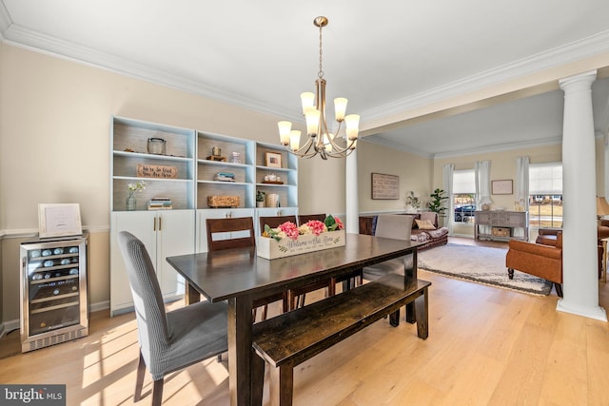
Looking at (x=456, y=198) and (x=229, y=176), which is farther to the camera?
(x=456, y=198)

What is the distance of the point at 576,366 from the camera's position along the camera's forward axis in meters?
1.75

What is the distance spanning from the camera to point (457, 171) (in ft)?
26.1

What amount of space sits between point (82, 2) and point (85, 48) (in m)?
0.71

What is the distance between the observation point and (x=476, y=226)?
7152mm

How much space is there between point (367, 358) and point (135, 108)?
134 inches

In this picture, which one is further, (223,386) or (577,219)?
(577,219)

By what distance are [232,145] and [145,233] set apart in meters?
1.64

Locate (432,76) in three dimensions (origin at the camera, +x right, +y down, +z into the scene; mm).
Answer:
(1536, -1519, 3021)

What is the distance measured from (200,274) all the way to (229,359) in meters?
0.47

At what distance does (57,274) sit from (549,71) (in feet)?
16.3

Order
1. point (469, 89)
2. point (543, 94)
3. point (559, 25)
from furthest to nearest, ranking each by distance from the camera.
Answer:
1. point (543, 94)
2. point (469, 89)
3. point (559, 25)

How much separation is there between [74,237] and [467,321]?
3659 millimetres

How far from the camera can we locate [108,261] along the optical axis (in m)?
2.70

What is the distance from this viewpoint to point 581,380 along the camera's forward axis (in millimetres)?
1620

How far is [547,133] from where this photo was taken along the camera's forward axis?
5.76 metres

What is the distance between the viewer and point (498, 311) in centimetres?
263

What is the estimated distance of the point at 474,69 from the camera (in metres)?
2.85

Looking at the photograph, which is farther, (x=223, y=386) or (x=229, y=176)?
(x=229, y=176)

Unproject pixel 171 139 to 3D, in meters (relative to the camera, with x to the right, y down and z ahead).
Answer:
(-1.63, -0.78, 3.10)

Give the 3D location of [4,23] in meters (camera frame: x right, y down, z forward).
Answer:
(-2.48, -1.49, 2.08)

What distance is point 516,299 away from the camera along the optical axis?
2904 millimetres

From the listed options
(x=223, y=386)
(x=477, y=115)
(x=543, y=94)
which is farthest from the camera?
(x=477, y=115)
